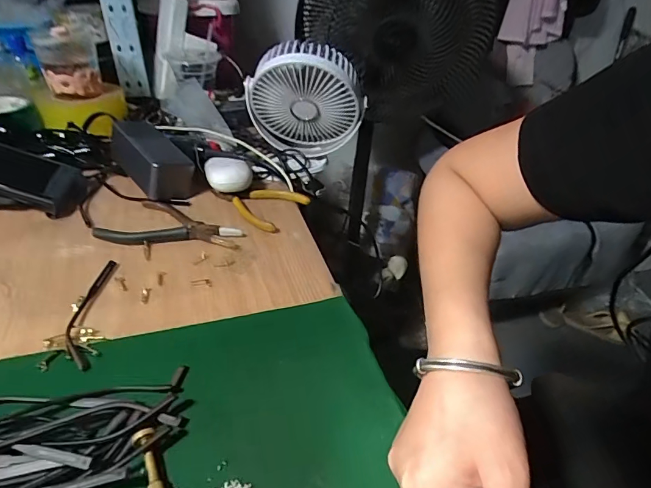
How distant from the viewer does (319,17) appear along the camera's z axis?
107.1 cm

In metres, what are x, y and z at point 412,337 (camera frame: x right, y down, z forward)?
(0.284, 0.304, 1.377)

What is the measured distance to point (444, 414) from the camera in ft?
0.718

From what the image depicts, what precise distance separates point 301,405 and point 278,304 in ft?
0.333

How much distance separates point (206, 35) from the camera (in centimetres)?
82.7

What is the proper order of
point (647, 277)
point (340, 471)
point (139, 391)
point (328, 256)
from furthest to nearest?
1. point (647, 277)
2. point (328, 256)
3. point (139, 391)
4. point (340, 471)

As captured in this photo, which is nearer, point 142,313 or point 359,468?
point 359,468

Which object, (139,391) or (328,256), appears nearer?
(139,391)

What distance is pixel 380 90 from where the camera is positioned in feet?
3.412

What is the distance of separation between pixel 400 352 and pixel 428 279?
107.1 centimetres

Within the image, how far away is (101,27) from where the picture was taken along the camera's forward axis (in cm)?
72.0

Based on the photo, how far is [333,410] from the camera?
304 millimetres

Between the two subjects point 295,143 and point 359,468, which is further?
point 295,143

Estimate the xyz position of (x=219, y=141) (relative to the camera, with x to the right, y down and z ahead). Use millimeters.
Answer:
(-155, -151, 617)

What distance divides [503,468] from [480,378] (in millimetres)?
42

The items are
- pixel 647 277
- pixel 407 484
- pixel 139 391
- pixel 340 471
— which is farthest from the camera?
pixel 647 277

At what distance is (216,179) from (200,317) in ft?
0.675

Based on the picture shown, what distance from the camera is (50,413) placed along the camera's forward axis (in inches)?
11.36

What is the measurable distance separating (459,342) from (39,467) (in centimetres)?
26.0

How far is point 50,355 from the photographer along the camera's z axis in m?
0.325

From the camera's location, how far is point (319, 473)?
0.878ft

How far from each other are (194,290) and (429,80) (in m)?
0.781

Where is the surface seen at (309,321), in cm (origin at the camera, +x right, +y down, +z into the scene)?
(-1.4, 6.9, 37.2)
